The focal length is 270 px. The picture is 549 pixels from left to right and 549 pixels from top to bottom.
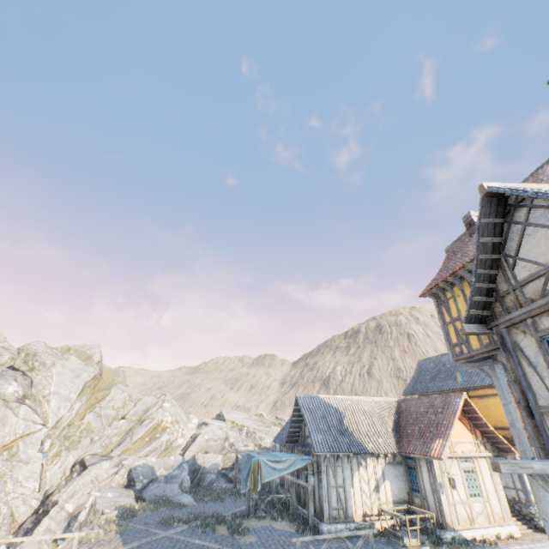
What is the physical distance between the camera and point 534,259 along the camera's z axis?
620cm

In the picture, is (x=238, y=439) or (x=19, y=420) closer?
(x=19, y=420)

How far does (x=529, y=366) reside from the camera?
20.5ft

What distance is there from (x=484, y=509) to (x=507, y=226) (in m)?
15.4

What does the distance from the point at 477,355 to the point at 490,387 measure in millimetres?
10263

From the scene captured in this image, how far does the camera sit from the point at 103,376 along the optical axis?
112 ft

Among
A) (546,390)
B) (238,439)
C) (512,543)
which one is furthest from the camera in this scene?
(238,439)

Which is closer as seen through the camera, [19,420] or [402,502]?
[402,502]

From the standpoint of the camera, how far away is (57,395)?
24172 millimetres

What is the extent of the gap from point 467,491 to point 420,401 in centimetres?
471

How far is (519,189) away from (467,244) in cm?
663

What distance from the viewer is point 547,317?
586 cm

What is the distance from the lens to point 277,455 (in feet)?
52.3

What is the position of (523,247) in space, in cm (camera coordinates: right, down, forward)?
(588, -64, 647)

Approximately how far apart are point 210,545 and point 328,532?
559 centimetres

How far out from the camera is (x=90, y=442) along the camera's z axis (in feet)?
78.4

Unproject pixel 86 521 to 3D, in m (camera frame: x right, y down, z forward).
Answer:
(-10.42, 13.69, 15.19)

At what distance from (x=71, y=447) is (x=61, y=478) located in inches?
93.4

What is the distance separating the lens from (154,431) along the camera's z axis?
2539 centimetres

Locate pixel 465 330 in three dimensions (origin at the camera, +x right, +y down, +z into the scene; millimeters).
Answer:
(5182, 1526, 7453)

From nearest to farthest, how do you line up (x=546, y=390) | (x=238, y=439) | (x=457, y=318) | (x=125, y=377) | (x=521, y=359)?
(x=546, y=390) < (x=521, y=359) < (x=457, y=318) < (x=238, y=439) < (x=125, y=377)

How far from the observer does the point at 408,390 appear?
75.4 ft

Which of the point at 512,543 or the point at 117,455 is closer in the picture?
the point at 512,543
